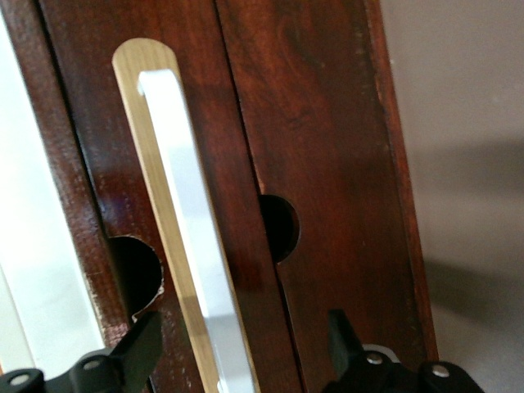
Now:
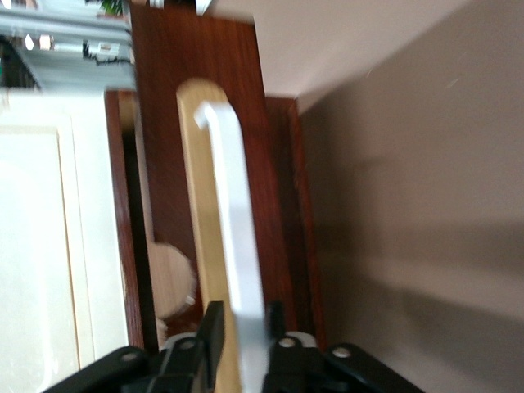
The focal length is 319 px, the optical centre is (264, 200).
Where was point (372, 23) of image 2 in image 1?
out of view
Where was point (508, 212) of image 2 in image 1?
out of view
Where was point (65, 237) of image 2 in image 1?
out of view
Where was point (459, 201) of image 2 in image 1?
out of view
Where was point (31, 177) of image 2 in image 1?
out of view
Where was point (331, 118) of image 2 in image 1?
out of view
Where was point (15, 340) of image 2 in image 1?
out of view
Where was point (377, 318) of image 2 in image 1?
out of view
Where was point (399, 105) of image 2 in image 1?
out of view
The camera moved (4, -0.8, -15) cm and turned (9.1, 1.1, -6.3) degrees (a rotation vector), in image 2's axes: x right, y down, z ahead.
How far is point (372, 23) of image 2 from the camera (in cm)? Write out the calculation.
Match in image 1: out of view, so can't triangulate
Estimated depth ≈ 25.3 cm
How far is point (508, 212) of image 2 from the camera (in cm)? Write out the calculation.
Match in image 1: out of view, so can't triangulate
Estimated depth ≈ 17.7 cm
